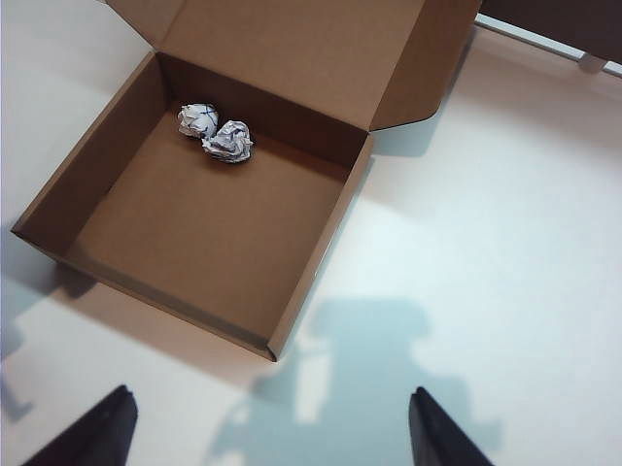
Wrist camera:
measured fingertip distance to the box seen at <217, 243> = 0.291 m
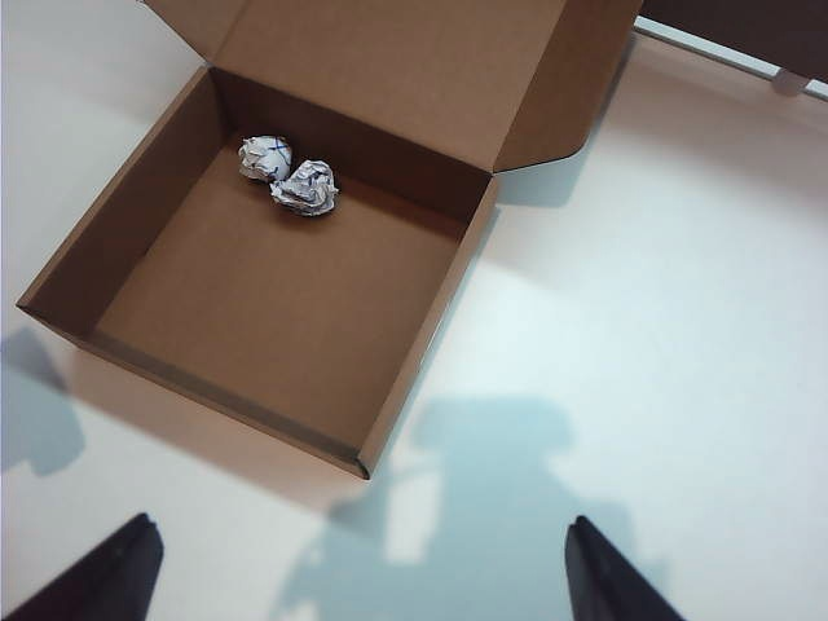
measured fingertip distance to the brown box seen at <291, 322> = 0.291 m
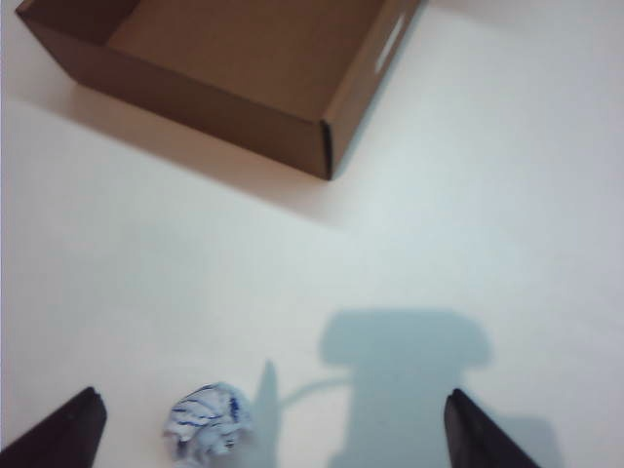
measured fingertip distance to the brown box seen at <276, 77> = 0.258 m
